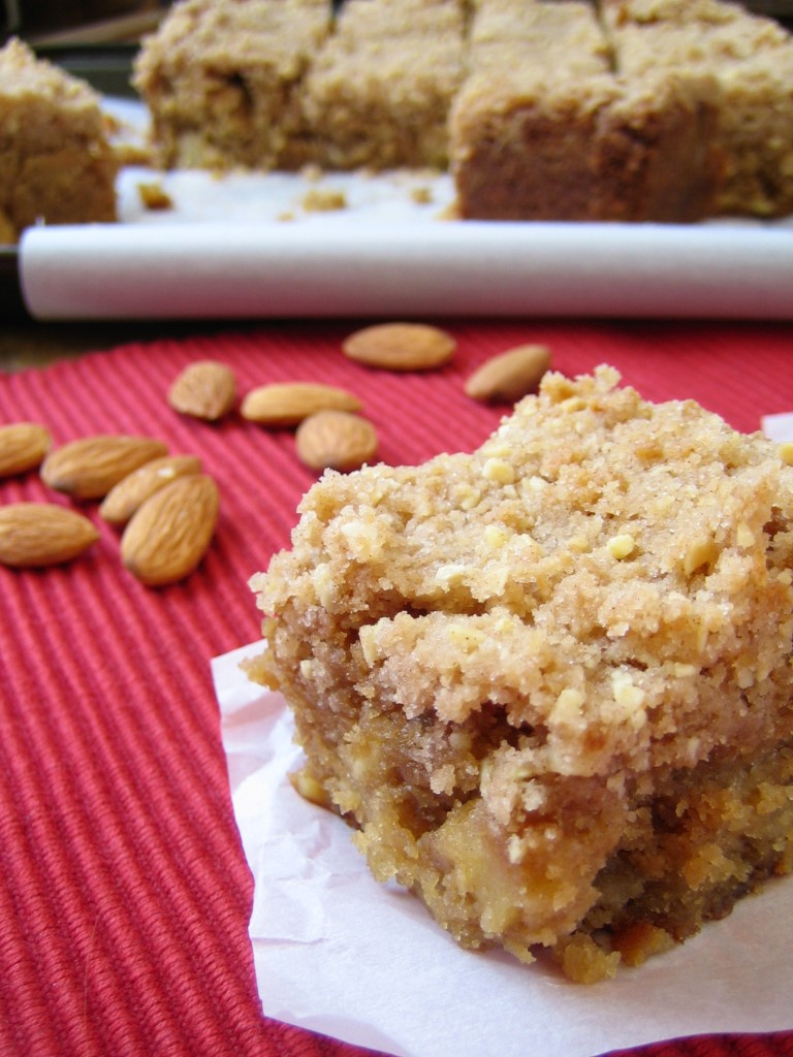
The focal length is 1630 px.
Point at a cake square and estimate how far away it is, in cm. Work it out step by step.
Location: (584, 146)
Endpoints: (451, 143), (714, 148)
Span in the image = √((714 − 451)² + (148 − 143)²) = 263 px
Real span ≈ 5.5 cm
Distance from the camera = focal length × real span / span in the image = 1630 × 5.5 / 263 = 34.1 cm
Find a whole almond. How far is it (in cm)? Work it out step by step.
Location: (97, 463)
Endpoints: (41, 479), (164, 444)
Span in the image = √((164 − 41)² + (479 − 444)²) = 128 px
Real span ≈ 2.3 cm
Distance from the camera = focal length × real span / span in the image = 1630 × 2.3 / 128 = 29.3 cm
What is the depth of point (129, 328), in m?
0.346
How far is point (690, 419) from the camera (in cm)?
22.5
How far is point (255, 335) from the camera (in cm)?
33.9
